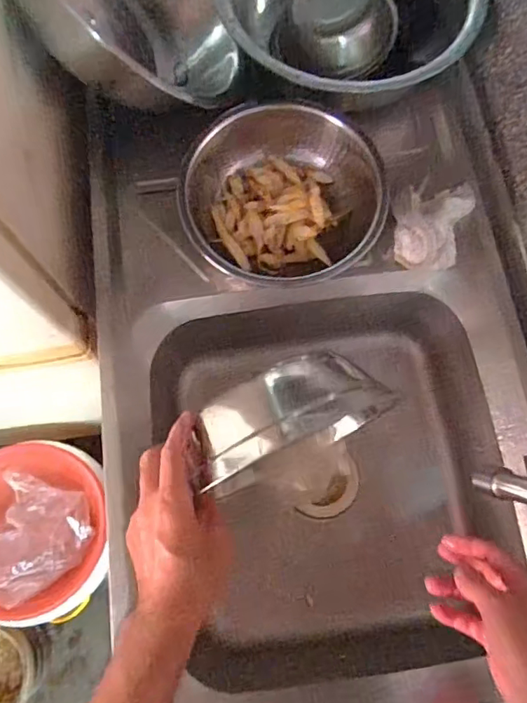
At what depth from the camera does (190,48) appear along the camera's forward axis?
28.18 inches

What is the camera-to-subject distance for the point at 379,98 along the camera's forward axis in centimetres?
71.1

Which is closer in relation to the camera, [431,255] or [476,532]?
[431,255]

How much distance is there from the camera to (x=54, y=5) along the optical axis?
572 millimetres

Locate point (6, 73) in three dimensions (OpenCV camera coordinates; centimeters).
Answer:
(-27.8, -30.0, 55.8)

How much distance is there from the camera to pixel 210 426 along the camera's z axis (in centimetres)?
44.8

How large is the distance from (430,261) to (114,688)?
53.2 cm

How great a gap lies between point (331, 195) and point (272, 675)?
59.2cm

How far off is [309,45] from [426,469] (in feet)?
1.998

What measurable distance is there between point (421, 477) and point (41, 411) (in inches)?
33.73

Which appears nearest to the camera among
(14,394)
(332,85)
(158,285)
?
(332,85)

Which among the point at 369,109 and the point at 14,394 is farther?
the point at 14,394

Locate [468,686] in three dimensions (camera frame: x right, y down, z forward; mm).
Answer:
(230, 375, 578)

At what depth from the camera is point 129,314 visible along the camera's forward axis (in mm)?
636

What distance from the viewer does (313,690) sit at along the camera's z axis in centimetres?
59.9

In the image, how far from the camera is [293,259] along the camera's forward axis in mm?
625

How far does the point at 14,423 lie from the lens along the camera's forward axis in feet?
3.775

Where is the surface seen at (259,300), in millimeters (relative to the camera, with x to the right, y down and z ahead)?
(-5, -67, 679)

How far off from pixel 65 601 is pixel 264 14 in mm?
1068

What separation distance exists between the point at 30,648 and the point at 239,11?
1262 millimetres

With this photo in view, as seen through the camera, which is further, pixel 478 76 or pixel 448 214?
pixel 478 76

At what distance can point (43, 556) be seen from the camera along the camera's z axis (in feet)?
3.047

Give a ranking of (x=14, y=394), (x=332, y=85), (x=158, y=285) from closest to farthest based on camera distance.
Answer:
(x=332, y=85) → (x=158, y=285) → (x=14, y=394)
